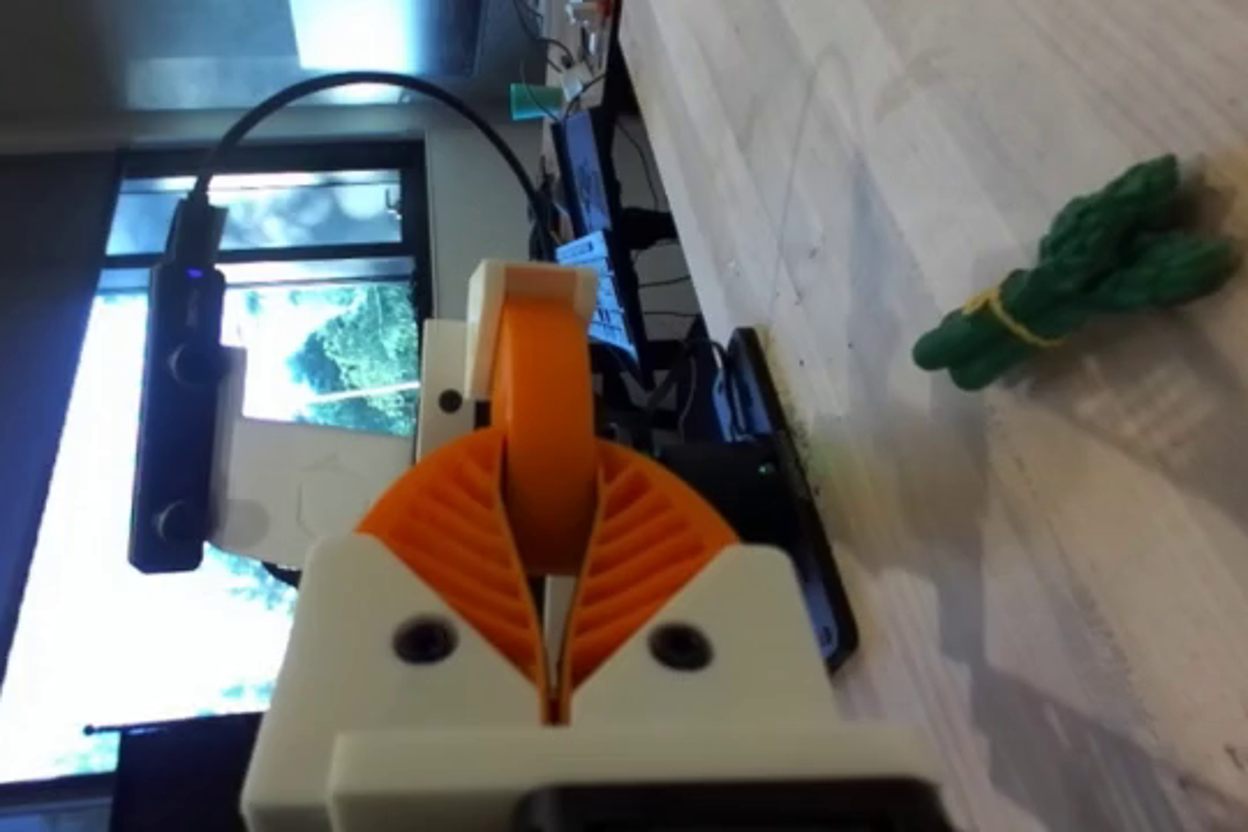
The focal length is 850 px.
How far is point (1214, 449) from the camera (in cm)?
20.2
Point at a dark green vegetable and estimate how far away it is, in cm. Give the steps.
Location: (1073, 285)
Opposite edges: (921, 369), (1193, 217)
Size in pixels = sqrt((1193 - 921)^2 + (369 - 217)^2) = 312 px
True size ≈ 8.3 cm
Distance = focal length * true size / size in pixels = 850 * 8.3 / 312 = 22.6 cm
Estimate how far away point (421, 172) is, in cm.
300.0
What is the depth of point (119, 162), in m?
2.752
